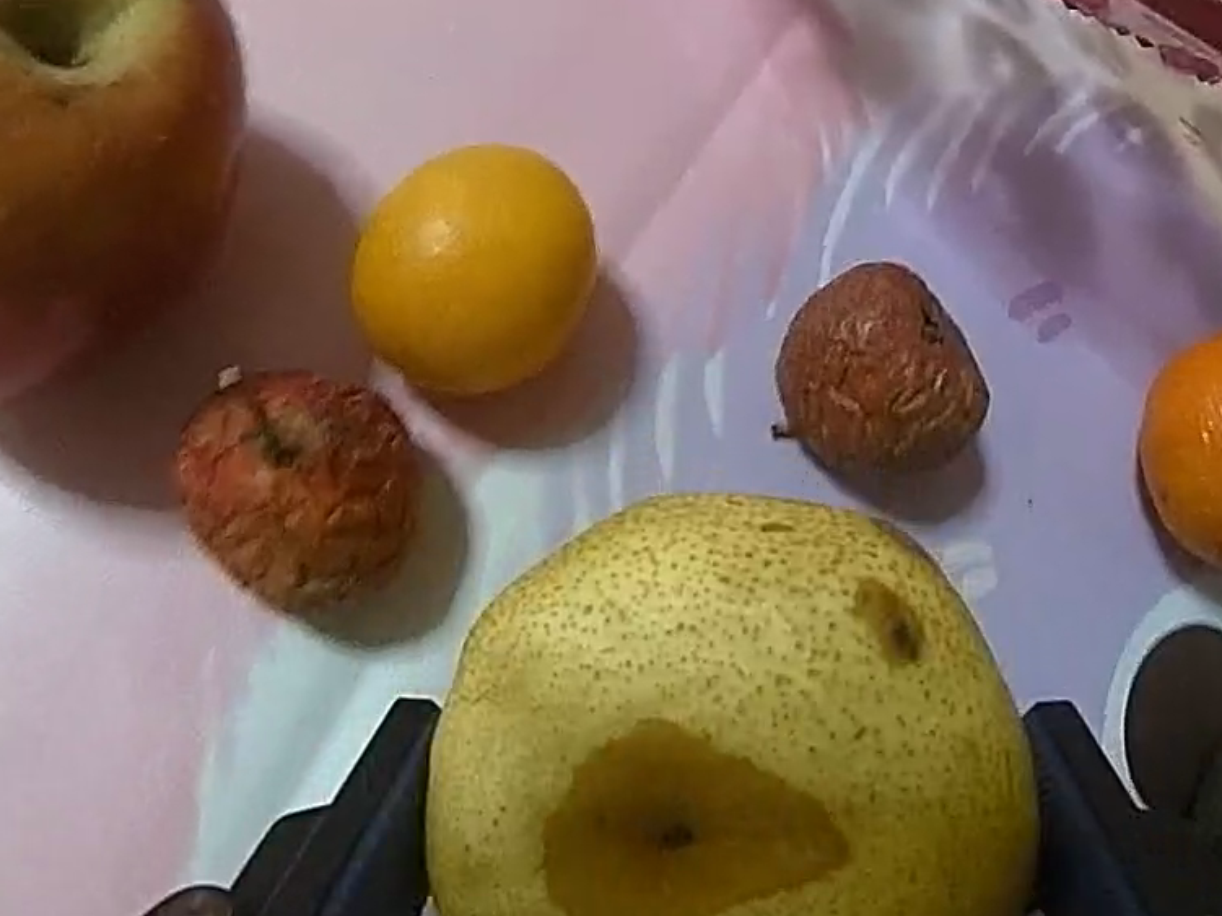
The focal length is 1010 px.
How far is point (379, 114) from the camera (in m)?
0.147
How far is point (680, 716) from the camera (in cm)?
8.6
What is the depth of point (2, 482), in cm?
11.7
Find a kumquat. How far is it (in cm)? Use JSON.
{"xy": [475, 269], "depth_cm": 11.9}
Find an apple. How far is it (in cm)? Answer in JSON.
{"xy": [15, 171], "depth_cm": 8.0}
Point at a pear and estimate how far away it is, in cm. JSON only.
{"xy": [728, 819], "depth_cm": 8.5}
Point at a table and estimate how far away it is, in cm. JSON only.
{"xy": [565, 13], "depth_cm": 16.2}
